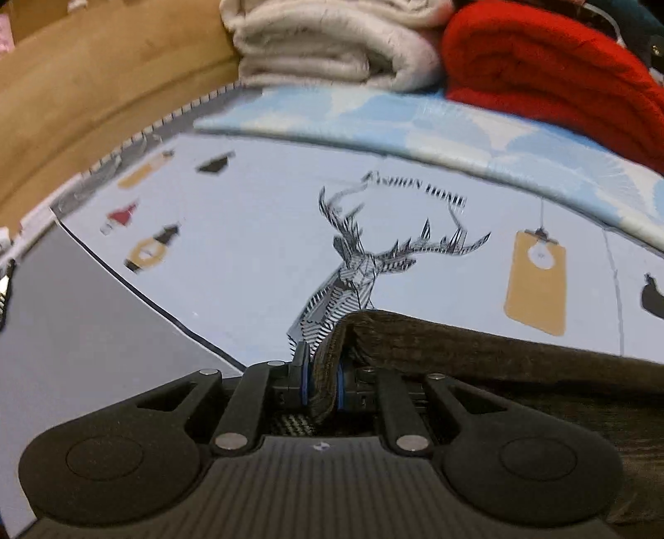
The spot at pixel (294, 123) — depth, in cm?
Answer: 49.0 cm.
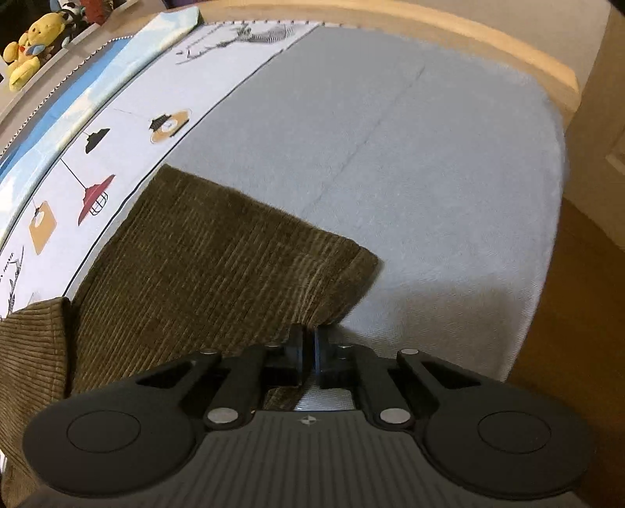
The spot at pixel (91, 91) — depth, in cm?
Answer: 47.7 cm.
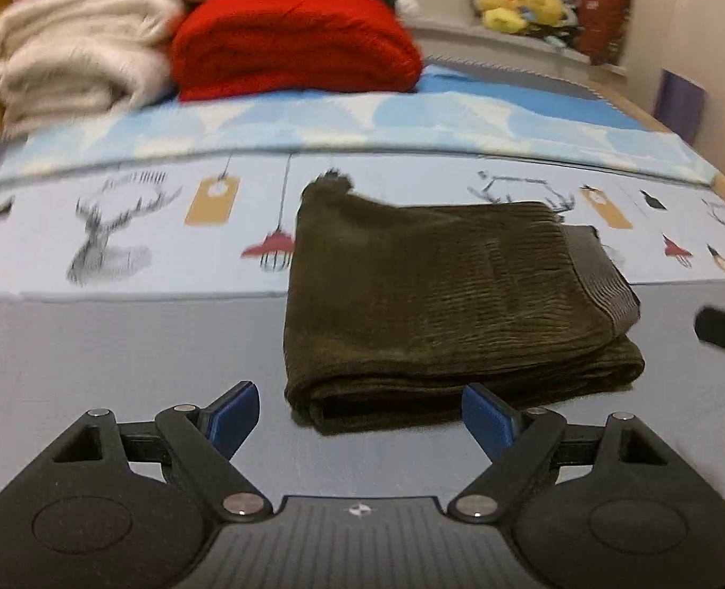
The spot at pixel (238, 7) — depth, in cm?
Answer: 62.8 cm.
